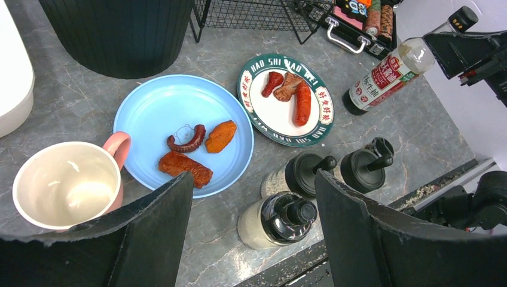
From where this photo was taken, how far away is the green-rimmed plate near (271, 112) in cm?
47.5
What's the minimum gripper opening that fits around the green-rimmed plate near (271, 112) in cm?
19.7
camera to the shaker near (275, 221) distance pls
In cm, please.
28.4
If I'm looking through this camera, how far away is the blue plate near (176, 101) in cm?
41.0
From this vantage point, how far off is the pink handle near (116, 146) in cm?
27.5
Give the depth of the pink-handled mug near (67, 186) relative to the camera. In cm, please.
29.1
